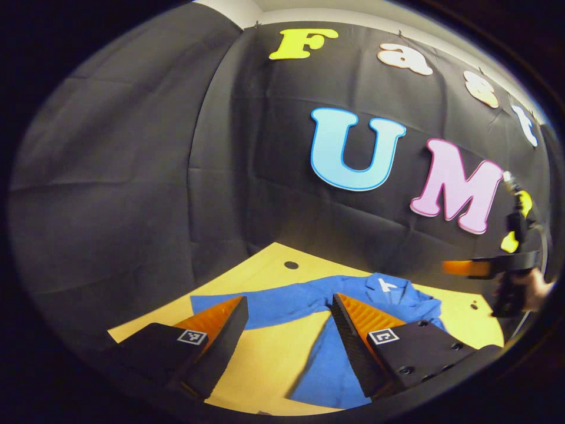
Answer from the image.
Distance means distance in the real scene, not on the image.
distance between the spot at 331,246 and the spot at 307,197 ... 8.6 in.
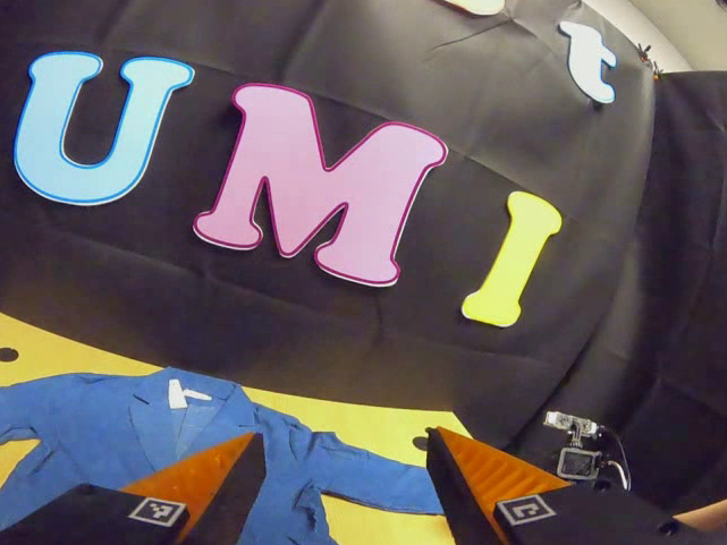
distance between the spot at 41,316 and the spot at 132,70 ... 20.5 in.
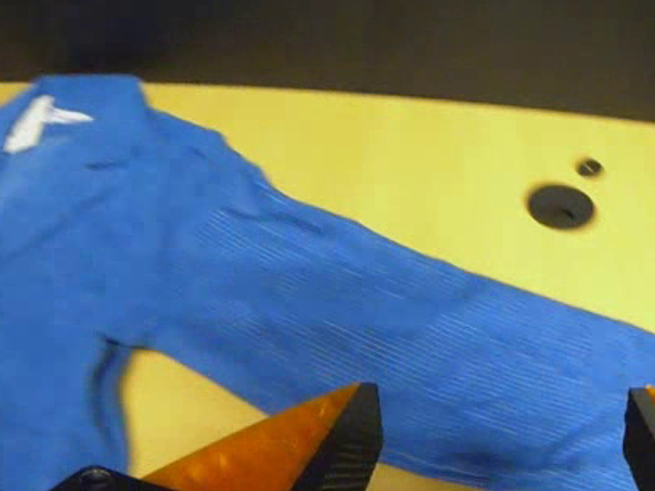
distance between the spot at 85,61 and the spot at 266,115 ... 9.7 in.
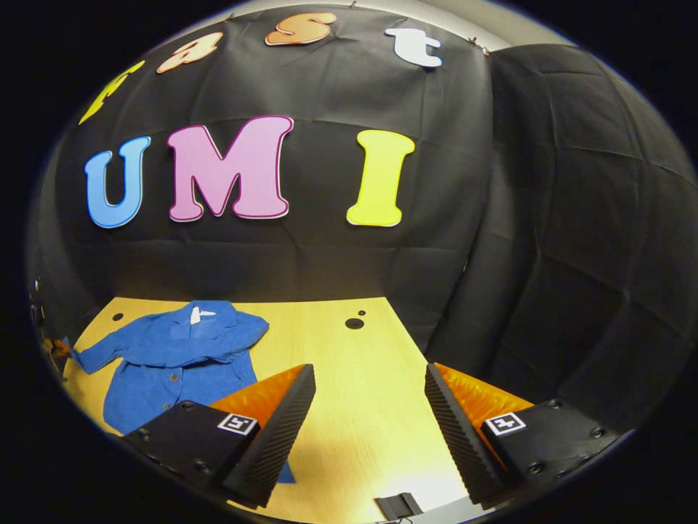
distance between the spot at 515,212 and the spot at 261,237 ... 29.7 in.
